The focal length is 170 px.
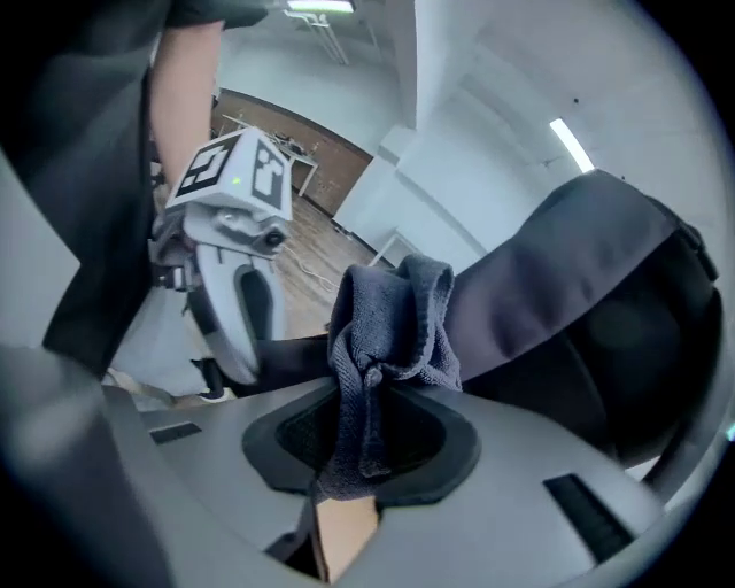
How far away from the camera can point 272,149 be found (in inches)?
4.49

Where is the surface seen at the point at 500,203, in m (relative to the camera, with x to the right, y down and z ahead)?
(2.290, -1.481, 2.304)

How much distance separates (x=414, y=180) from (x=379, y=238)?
46.78 inches

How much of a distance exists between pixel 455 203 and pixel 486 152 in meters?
1.03

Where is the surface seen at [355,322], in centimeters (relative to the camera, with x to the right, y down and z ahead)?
(-0.5, 1.7, 9.6)

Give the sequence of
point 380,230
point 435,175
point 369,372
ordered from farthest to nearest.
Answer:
point 380,230, point 435,175, point 369,372

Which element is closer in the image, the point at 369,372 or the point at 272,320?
the point at 369,372

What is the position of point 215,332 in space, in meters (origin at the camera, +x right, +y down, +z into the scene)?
(-0.095, 0.026, 0.090)

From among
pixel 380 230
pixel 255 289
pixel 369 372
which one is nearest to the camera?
pixel 369 372

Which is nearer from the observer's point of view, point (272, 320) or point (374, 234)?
point (272, 320)

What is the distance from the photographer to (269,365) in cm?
11.2

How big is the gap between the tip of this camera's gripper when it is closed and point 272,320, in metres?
0.09

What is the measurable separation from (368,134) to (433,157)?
1185 mm

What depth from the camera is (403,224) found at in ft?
9.75

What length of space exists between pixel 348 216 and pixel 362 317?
3.32 metres

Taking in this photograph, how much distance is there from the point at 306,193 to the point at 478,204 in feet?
10.61

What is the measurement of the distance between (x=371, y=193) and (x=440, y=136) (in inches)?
59.40

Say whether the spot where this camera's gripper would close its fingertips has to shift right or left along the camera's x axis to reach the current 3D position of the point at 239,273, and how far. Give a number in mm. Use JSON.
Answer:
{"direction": "left", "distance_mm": 91}

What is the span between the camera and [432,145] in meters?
2.19

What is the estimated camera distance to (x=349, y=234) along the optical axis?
3.20m

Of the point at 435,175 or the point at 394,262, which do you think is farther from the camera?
the point at 394,262

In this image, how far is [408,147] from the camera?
2231mm

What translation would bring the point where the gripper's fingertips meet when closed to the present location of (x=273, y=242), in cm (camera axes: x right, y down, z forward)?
(-7.8, -9.9, 4.4)

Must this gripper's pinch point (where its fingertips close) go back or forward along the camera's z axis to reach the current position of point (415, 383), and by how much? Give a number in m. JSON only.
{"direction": "back", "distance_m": 0.022}

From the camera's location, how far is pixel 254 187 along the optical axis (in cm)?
10.4

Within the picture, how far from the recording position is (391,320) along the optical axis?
9.7 centimetres

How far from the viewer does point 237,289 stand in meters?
0.11
